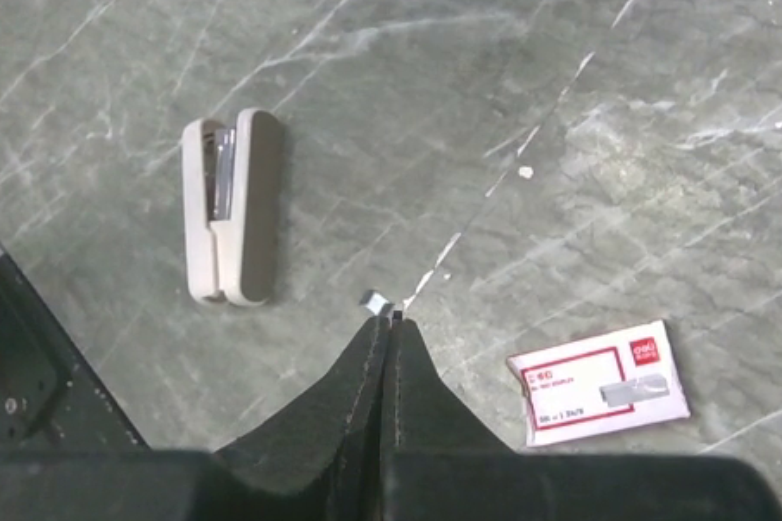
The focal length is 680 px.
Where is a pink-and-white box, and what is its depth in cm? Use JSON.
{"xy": [603, 383], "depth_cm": 27.6}
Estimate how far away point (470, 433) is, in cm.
8.4
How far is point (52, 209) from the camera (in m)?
0.461
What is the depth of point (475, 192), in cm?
32.4
